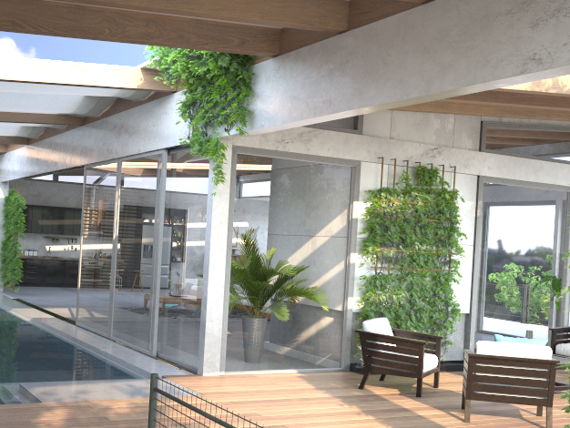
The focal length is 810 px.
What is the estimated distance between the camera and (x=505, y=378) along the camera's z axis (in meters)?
7.37

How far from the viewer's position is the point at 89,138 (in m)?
13.5

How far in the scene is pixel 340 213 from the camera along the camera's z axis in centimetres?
1011

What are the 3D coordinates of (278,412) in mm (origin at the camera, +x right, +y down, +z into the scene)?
(-63, 1822, 7360)

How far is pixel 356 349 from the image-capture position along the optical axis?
10.1 m

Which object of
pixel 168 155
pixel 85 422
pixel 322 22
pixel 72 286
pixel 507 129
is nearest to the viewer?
pixel 85 422

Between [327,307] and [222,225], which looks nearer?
[222,225]

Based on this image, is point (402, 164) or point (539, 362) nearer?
point (539, 362)

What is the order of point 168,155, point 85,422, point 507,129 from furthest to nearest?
point 507,129 → point 168,155 → point 85,422

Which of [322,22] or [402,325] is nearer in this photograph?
[322,22]

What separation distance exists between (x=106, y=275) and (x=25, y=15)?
20.2ft

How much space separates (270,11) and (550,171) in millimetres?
6645

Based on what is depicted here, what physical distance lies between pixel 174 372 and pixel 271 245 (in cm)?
189

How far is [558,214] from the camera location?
12.1m

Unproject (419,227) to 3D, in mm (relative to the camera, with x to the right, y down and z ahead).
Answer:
(1746, 174, 10543)

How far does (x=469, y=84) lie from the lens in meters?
5.65

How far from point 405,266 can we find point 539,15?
5.44 metres

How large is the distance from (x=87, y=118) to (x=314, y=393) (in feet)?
24.3

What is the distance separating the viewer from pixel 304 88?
7.57 metres

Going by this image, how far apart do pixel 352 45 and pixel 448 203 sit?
4.42m

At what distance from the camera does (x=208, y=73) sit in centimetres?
920

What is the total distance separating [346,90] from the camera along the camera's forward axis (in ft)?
22.8

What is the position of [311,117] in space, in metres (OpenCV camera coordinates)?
(0.24, -0.88, 7.42)
